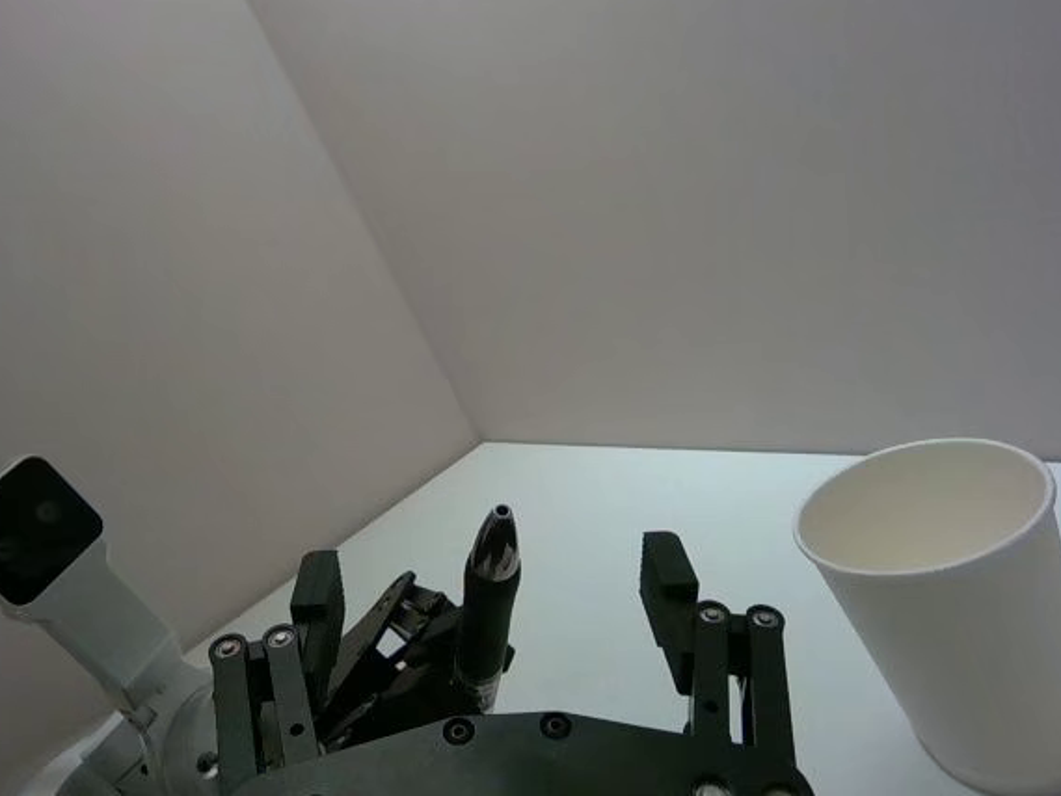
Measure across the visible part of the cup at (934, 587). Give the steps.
True size ≈ 12.7 cm
Edge pixels: (934, 439), (934, 757)
Size in the image = 757 - 439 = 318 px
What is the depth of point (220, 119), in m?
0.846
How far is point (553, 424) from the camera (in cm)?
85.2
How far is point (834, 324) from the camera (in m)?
0.496
